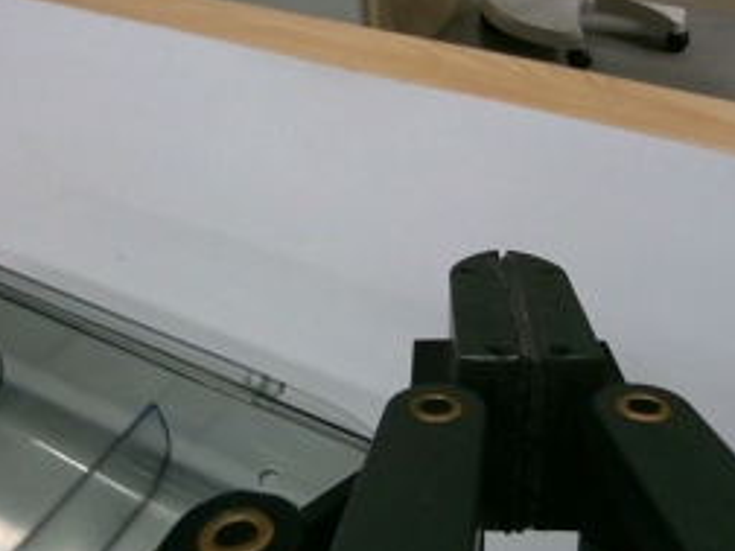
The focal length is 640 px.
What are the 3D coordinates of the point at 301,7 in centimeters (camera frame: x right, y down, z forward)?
(-14.6, -61.7, 147.3)

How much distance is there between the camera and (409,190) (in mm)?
257

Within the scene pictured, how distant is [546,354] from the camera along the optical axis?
0.08m

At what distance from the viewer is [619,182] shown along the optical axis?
0.832 ft

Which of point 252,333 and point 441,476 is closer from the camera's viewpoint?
point 441,476

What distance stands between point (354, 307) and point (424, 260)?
3.2cm

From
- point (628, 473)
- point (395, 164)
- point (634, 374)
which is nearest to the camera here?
point (628, 473)

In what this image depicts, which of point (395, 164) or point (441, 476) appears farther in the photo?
point (395, 164)

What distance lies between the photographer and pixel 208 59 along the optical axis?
0.35 meters

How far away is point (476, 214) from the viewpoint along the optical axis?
0.24 metres

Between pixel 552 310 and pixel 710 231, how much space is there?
0.580 ft

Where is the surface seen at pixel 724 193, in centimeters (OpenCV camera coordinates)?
(14.7, -3.4, 24.3)

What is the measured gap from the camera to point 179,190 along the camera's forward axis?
26.4 cm

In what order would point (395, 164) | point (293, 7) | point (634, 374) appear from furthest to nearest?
point (293, 7) → point (395, 164) → point (634, 374)

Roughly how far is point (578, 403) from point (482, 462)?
0.02 metres

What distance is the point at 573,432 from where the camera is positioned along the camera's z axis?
0.08 metres

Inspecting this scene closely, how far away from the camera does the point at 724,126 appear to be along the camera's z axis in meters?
0.32

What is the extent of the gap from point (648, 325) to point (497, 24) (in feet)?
5.46

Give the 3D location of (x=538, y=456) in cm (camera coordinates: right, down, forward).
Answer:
(2.1, 2.2, 7.7)

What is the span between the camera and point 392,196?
0.25 metres

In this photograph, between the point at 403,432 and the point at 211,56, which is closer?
the point at 403,432

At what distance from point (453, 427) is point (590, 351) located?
0.073ft

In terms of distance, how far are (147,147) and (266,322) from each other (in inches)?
4.92
